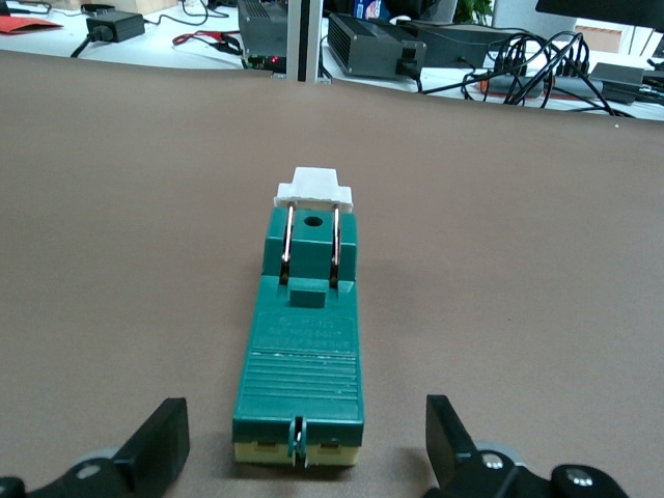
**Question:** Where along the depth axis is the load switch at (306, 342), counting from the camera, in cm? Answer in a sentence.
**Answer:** The load switch at (306, 342) sits 15.0 cm from the camera.

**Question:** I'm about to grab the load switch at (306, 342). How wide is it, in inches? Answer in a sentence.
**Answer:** The true width of the load switch at (306, 342) is 1.6 in.

